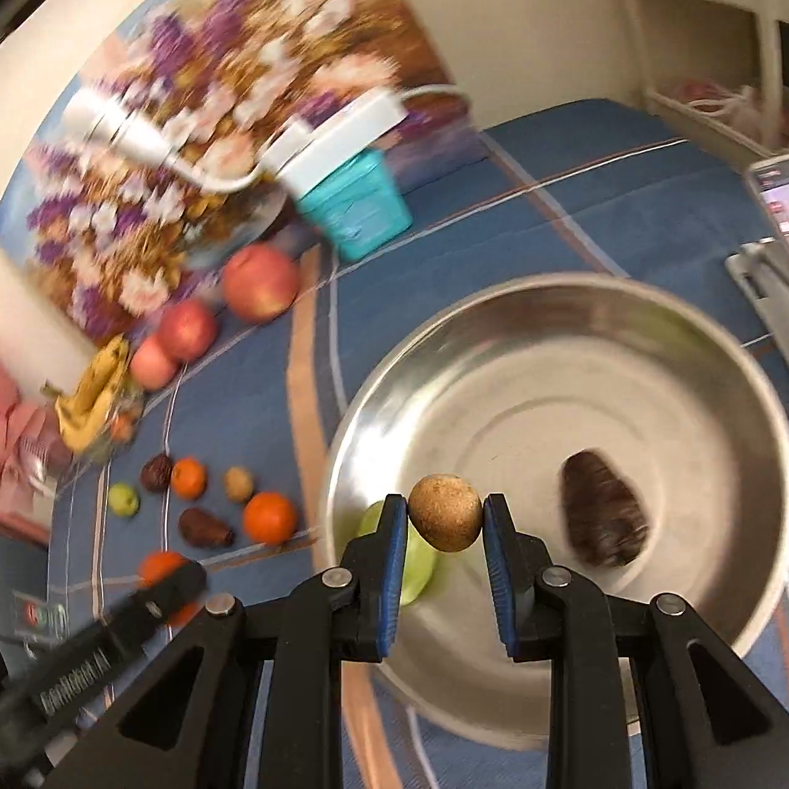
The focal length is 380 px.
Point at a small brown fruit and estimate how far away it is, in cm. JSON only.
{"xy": [443, 503], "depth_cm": 11.5}
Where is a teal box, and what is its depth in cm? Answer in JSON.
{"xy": [357, 205], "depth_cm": 28.8}
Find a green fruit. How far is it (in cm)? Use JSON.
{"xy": [419, 557], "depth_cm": 17.0}
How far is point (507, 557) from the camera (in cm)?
8.4
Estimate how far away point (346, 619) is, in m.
0.067
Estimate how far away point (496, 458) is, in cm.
20.3
